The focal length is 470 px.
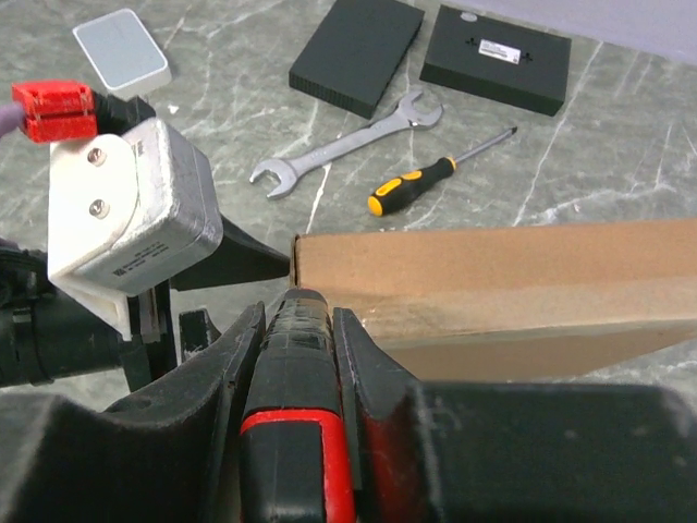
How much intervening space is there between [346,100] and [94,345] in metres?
0.388

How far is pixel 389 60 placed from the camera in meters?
0.519

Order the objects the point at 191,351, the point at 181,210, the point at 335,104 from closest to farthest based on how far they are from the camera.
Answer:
the point at 181,210 → the point at 191,351 → the point at 335,104

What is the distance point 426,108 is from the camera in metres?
0.529

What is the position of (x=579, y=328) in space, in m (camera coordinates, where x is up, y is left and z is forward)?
(-0.035, -0.121, 0.255)

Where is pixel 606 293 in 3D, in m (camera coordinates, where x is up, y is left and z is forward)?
(-0.017, -0.137, 0.259)

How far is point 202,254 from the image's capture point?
14.5 centimetres

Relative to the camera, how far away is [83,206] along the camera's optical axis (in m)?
0.132

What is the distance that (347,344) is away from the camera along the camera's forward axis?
4.29 inches

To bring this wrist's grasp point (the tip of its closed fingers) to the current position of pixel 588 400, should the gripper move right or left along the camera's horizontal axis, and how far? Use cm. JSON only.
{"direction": "right", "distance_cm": 3.2}

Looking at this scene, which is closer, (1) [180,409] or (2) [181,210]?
(1) [180,409]

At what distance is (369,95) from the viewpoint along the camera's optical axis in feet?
1.636

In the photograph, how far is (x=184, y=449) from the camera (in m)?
0.060

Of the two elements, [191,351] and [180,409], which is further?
[191,351]

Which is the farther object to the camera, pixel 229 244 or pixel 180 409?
pixel 229 244

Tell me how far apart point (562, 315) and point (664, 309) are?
0.188 ft

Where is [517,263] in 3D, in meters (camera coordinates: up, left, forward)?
(-0.001, -0.091, 0.261)

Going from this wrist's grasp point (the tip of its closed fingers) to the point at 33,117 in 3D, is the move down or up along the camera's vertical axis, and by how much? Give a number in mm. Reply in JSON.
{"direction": "up", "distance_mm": 60}

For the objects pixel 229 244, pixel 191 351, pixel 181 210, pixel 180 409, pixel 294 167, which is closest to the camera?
pixel 180 409

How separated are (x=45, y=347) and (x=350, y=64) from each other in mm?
429

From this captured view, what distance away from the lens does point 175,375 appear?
3.54 inches

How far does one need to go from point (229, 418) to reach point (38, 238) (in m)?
0.435

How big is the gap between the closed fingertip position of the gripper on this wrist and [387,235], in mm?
121

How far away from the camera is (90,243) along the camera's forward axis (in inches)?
5.03

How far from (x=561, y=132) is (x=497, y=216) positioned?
14.1 cm

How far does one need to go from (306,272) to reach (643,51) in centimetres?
59.0

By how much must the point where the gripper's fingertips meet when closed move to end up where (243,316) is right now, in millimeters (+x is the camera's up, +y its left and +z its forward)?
(2, 16, -13)
